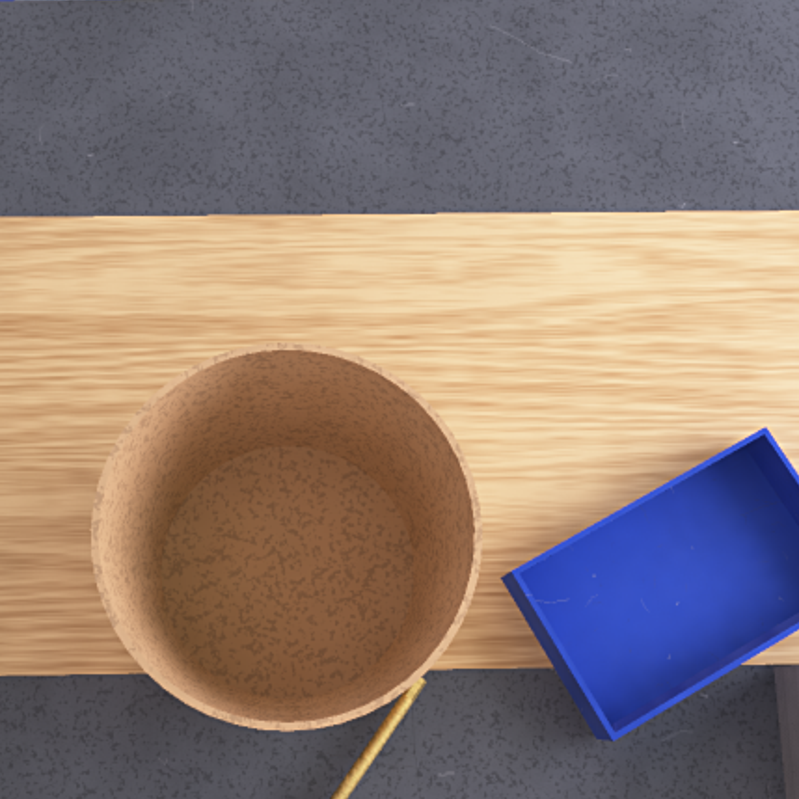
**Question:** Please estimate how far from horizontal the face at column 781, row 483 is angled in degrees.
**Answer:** 88

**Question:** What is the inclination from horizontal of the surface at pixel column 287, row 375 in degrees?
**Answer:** 87

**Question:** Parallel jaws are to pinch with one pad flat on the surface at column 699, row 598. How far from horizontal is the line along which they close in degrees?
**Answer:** 90

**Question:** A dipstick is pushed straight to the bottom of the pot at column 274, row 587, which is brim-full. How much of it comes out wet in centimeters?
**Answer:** 11.1

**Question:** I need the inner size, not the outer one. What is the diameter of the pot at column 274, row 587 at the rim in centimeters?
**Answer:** 12.9

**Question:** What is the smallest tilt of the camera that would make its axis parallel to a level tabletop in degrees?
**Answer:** 73

